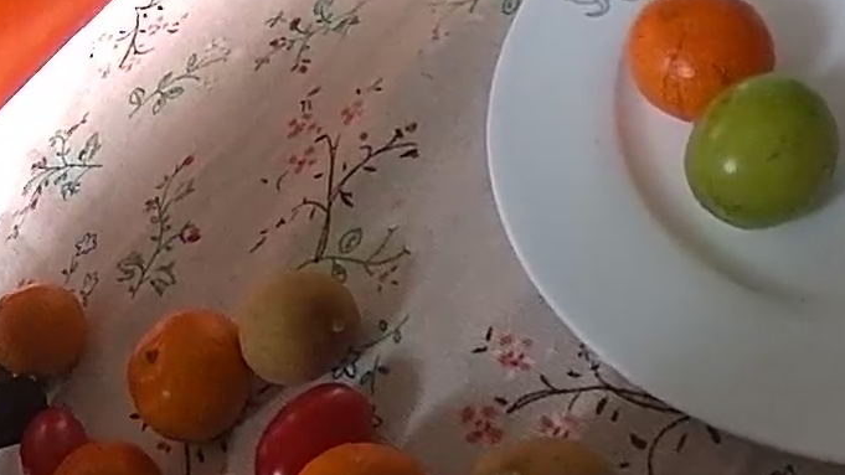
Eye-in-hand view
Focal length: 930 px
If the orange at column 690, row 42 were slid sideways to the nearer side edge of the photo, which edge would it reach, right or left? -> Right.
To hide the green fruit at column 767, row 138, which half of the photo should you cover, the left or right? -> Right.
Swinging the camera right or left would put the green fruit at column 767, row 138 closer to the centre of view. Which is it? -> Right.
